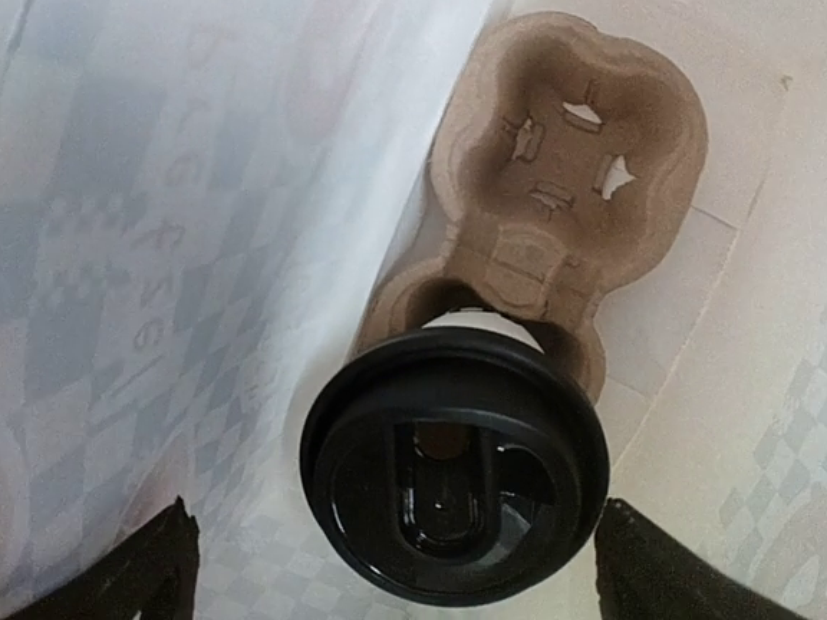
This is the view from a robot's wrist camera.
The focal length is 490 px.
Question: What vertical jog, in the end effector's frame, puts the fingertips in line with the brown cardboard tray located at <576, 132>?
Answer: 2.6 inches up

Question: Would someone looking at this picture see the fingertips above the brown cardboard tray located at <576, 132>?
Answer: no

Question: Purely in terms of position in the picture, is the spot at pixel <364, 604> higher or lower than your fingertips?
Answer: lower

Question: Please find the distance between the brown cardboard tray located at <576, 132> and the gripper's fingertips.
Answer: 7.1 inches

